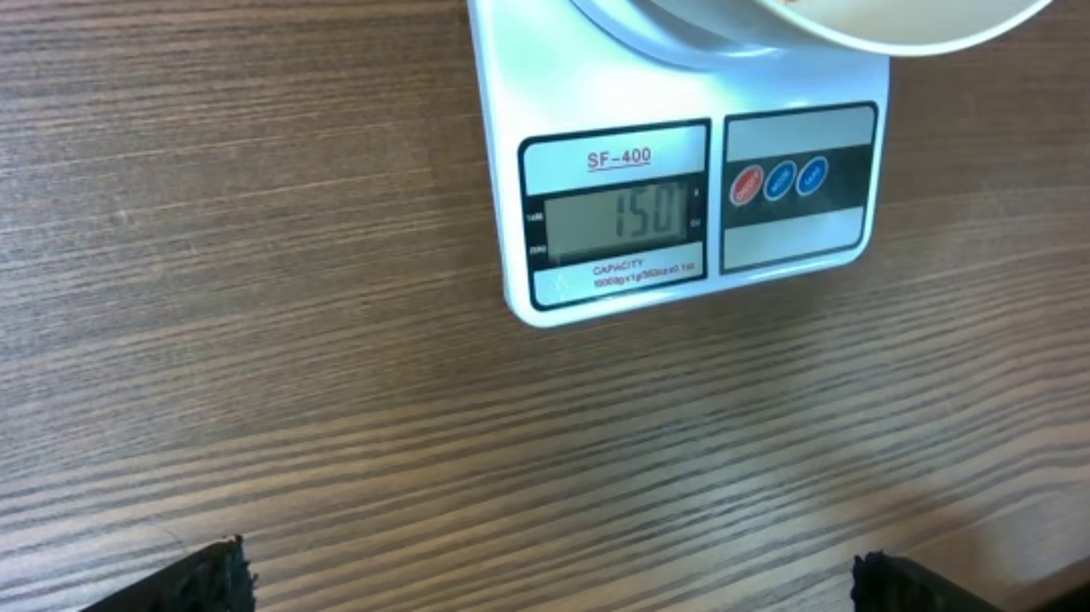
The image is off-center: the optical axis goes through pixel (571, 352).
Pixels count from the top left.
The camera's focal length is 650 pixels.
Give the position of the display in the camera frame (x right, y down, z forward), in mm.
(21, -45, 216)
